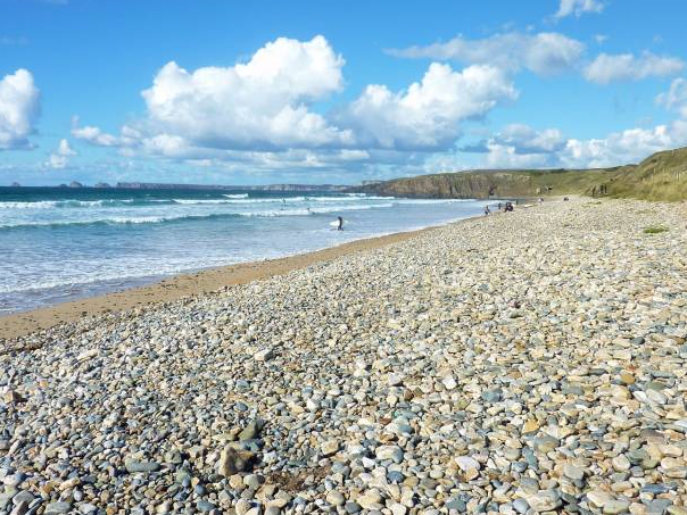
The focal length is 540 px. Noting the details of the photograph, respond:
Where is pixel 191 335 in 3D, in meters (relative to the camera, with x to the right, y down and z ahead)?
(-2.91, 1.51, 10.45)

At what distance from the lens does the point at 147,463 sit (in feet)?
19.1

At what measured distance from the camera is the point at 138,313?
1476 centimetres

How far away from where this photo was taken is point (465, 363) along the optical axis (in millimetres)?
7520

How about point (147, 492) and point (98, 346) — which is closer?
point (147, 492)

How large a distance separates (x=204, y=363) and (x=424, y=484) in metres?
4.83

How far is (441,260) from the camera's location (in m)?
17.5

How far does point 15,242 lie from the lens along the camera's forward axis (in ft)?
112

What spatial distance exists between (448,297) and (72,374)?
7229 mm

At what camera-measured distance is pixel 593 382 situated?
252 inches

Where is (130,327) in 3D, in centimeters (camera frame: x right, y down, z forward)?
(-471, 156, 1206)

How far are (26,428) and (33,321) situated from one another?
8938 millimetres

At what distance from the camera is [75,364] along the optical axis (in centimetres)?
938

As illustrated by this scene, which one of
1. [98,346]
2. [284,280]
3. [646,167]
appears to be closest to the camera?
[98,346]

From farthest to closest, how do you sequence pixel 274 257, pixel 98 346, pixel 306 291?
pixel 274 257
pixel 306 291
pixel 98 346

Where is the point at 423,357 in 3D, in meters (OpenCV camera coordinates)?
(1.18, 1.48, 7.98)

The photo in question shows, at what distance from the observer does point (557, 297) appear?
10.2 meters

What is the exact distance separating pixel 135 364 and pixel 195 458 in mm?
3635

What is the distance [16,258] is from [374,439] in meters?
26.5

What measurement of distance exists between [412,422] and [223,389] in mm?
2863

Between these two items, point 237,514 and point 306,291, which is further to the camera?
point 306,291

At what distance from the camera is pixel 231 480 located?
542cm

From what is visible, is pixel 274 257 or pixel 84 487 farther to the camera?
pixel 274 257
